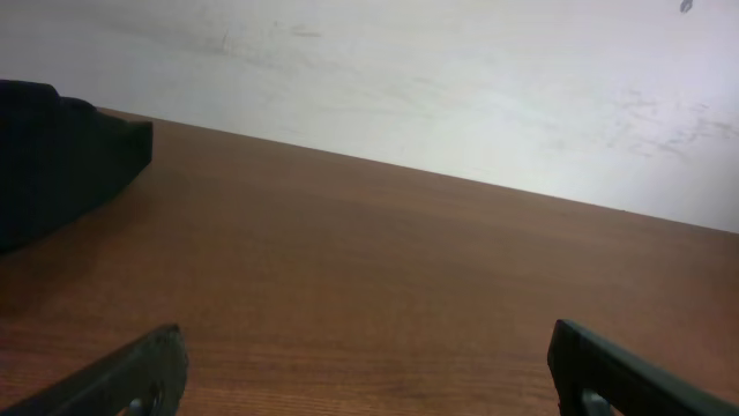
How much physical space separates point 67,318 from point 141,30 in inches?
16.40

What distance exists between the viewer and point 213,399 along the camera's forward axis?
24.0cm

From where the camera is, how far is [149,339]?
0.268 ft

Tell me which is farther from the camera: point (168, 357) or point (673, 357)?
point (673, 357)

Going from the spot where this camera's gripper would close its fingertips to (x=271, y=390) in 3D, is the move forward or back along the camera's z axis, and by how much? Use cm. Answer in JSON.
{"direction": "forward", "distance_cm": 15.9}

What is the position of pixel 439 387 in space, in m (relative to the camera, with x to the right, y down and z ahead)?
(0.053, 0.139, 0.289)

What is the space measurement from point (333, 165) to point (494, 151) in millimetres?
279

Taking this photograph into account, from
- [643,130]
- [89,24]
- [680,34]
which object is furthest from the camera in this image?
[643,130]

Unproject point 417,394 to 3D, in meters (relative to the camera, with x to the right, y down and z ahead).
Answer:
(0.035, 0.139, 0.279)

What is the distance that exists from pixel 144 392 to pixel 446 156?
23.67 inches

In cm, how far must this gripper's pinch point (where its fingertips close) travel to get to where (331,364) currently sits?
20.8

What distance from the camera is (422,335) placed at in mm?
330

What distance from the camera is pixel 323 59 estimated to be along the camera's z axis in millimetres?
545

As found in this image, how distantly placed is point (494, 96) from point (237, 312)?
49.3 cm

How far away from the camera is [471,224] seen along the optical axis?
52.5 cm

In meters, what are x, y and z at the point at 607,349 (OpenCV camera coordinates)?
(0.048, 0.028, 0.074)

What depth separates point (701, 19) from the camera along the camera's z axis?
1.806 ft

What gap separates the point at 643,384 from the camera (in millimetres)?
64

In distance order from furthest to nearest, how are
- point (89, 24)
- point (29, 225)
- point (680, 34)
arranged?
point (680, 34) → point (89, 24) → point (29, 225)

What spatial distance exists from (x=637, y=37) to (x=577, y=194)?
0.888 ft

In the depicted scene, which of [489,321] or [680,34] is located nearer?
[489,321]

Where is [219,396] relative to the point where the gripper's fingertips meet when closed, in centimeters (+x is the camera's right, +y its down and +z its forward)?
(-9.7, 8.9, 14.7)

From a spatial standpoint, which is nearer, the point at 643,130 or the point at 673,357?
the point at 673,357

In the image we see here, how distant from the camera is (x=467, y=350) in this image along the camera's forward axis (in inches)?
12.92

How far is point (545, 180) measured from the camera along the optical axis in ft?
2.22

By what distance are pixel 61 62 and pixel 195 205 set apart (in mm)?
334

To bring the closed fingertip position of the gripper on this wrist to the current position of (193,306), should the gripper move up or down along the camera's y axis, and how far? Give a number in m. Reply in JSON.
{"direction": "down", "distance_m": 0.044}
